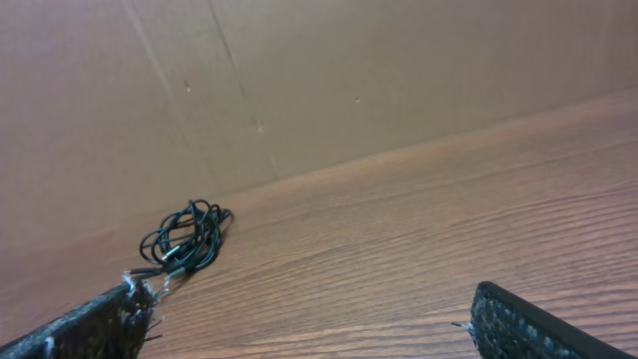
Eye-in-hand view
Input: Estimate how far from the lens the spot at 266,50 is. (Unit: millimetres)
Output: 556mm
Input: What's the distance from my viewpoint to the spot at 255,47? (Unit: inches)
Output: 21.8in
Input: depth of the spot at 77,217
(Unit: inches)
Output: 28.8in
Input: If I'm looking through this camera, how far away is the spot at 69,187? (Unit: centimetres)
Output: 69.9cm
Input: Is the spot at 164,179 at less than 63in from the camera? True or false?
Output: true
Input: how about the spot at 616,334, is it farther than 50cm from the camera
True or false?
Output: false
